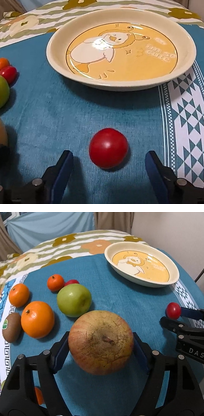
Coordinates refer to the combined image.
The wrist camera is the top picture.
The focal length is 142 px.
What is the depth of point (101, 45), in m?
0.193
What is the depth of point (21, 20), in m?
0.746
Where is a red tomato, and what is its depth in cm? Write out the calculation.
Position in the image: (108, 147)
Endpoints: (97, 166), (118, 131)
Size in pixels = √((118 − 97)² + (166 − 131)²) = 41 px
Physical size ≈ 3.3 cm
Distance from the camera = focal length × physical size / size in pixels = 142 × 3.3 / 41 = 11.4 cm
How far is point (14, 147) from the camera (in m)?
0.137
